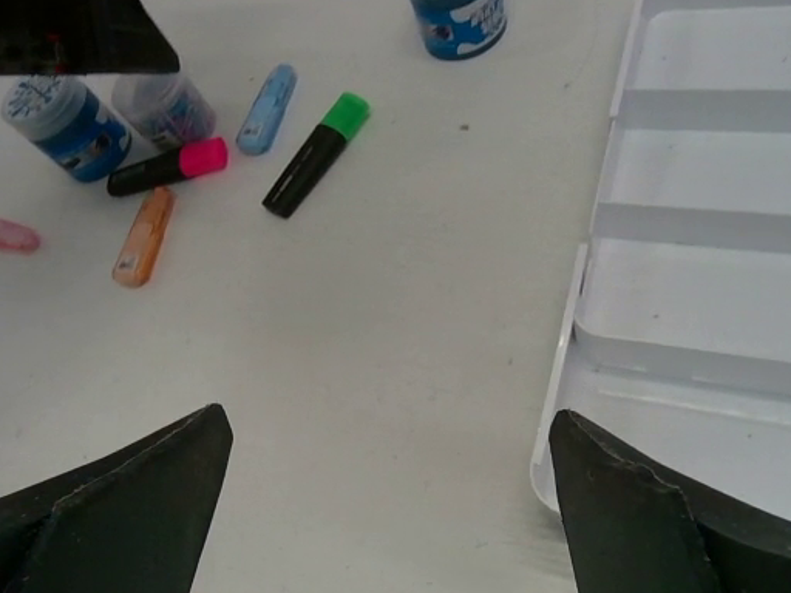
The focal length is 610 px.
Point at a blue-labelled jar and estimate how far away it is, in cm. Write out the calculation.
Location: (54, 111)
Edges: (43, 152), (91, 94)
Size in the image = sqrt((91 - 43)^2 + (152 - 94)^2) = 75 px
True size: about 6.0 cm
Depth = focal length * true size / size in the image = 610 * 6.0 / 75 = 48.8 cm
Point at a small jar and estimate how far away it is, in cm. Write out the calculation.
Location: (164, 107)
Edges: (138, 132), (191, 82)
Size in the image = sqrt((191 - 138)^2 + (132 - 82)^2) = 73 px
True size: about 5.6 cm
Depth = focal length * true size / size in the image = 610 * 5.6 / 73 = 46.8 cm
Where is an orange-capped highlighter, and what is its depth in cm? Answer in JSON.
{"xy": [138, 258], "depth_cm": 43.8}
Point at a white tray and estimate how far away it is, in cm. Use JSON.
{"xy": [734, 331], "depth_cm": 30.3}
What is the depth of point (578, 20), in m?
0.43
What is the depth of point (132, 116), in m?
0.46
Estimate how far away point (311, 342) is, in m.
0.38
